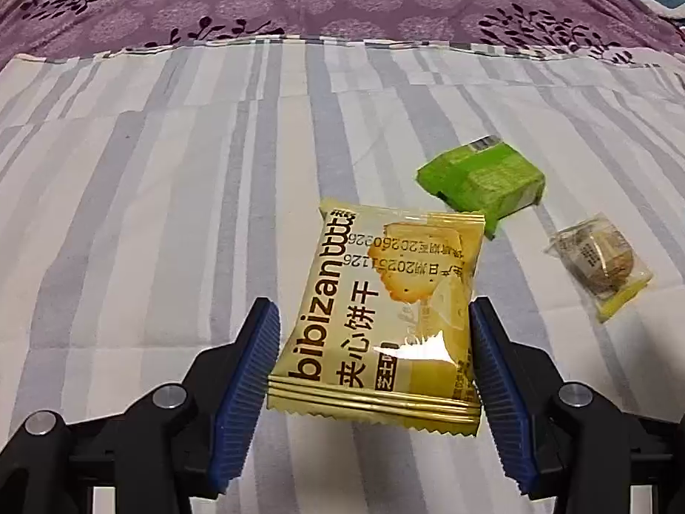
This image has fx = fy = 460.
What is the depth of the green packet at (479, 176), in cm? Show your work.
Real size ≈ 6.8 cm
Opposite edges: (445, 151), (522, 209)
Size in pixels = sqrt((522 - 445)^2 + (209 - 151)^2) = 96 px
Depth = focal length * real size / size in pixels = 460 * 6.8 / 96 = 32.6 cm
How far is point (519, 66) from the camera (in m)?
0.621
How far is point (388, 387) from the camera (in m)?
0.101
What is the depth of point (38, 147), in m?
0.356
